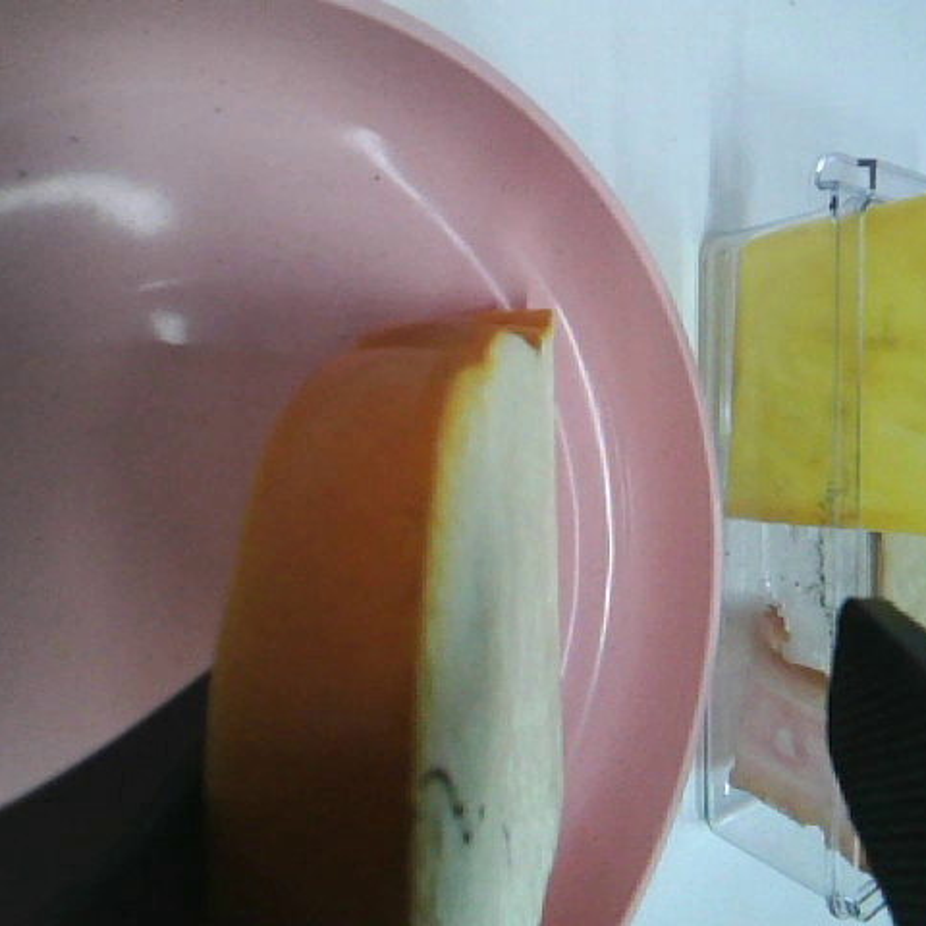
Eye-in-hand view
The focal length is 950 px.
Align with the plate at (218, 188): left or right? left
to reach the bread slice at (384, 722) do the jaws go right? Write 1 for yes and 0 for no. 0
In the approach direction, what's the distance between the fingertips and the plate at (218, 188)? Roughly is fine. 6 centimeters
